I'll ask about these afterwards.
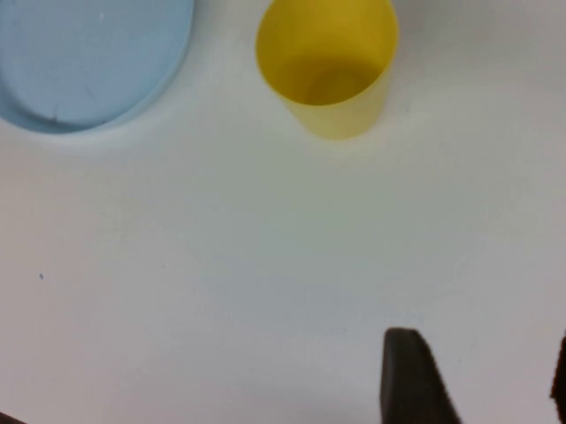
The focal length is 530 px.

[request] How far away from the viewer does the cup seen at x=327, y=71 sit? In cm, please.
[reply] 37.4 cm
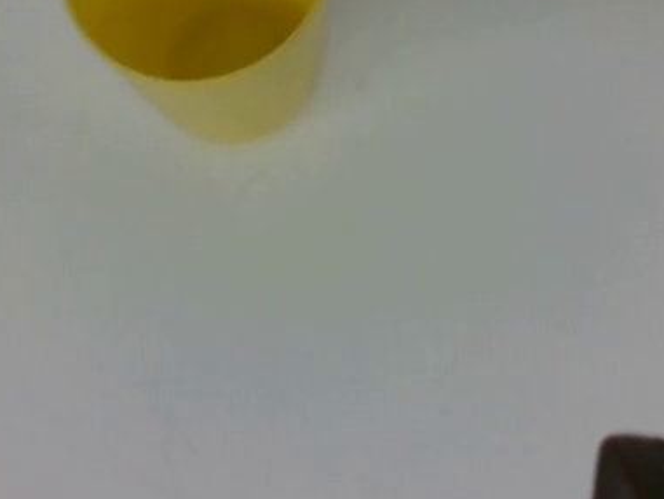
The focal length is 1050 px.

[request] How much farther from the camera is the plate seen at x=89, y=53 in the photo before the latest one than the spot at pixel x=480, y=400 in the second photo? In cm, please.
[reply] 6.6 cm
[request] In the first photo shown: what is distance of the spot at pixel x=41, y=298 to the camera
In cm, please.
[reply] 40.1 cm
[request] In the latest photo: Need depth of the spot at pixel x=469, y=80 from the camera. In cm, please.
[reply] 37.8 cm
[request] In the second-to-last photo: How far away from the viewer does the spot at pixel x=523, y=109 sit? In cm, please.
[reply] 35.2 cm
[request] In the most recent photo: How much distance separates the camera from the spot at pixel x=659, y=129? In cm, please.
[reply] 37.4 cm
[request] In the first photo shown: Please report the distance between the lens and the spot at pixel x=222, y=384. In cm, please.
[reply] 36.2 cm
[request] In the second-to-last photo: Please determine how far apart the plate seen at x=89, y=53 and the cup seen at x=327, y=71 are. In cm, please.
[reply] 19.1 cm
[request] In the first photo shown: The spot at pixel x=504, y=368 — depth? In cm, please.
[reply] 32.8 cm
